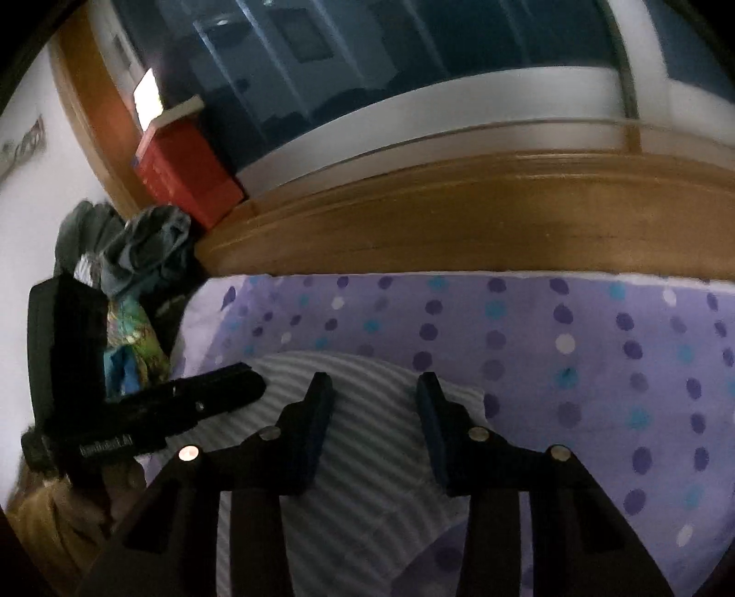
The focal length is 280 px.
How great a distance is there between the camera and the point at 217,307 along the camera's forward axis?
12.76 inches

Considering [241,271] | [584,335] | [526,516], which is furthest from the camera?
[241,271]

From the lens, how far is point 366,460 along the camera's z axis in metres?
0.11

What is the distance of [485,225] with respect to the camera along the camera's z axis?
174mm

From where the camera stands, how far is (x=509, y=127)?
8.20 inches

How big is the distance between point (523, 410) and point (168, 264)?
45.9 centimetres

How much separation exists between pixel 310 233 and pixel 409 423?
187mm

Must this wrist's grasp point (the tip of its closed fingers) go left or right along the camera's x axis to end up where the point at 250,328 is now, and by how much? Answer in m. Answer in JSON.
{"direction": "left", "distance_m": 0.127}

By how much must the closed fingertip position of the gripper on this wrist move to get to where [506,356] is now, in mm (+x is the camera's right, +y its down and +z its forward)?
(80, -7, 23)

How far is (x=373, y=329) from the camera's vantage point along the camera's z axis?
21.0 centimetres

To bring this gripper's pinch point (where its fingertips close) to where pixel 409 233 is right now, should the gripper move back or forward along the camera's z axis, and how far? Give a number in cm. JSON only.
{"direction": "forward", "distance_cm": 7.5}

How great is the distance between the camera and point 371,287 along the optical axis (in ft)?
0.79

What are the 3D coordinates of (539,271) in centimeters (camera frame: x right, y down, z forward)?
(12.3, -2.6, 17.7)

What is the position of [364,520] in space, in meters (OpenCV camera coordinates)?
(-0.002, 0.083, 0.087)

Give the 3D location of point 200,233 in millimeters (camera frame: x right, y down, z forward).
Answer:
(-271, -118, 384)

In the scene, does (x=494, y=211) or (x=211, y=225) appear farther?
(x=211, y=225)

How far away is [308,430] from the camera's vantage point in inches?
3.43

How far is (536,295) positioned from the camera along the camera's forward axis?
16.8 cm

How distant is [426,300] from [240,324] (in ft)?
0.66

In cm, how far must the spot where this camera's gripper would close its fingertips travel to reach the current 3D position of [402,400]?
1.9

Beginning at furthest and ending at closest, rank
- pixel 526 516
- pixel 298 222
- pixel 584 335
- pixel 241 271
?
pixel 241 271, pixel 298 222, pixel 584 335, pixel 526 516

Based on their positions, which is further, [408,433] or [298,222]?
[298,222]

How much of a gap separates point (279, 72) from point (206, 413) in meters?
0.39

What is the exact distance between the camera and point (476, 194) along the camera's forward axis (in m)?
0.16

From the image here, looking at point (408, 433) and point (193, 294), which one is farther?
point (193, 294)

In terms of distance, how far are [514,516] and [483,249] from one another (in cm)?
17.3

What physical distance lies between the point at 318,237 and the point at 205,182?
28.3 cm
